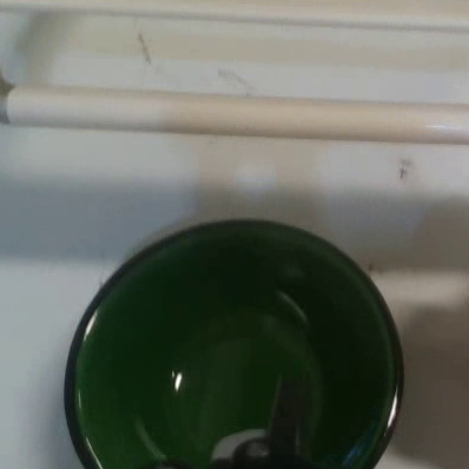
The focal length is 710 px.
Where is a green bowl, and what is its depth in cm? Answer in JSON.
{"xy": [228, 308], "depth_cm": 39.4}
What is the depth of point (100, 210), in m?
0.430
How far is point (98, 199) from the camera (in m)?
0.433
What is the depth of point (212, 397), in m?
0.380
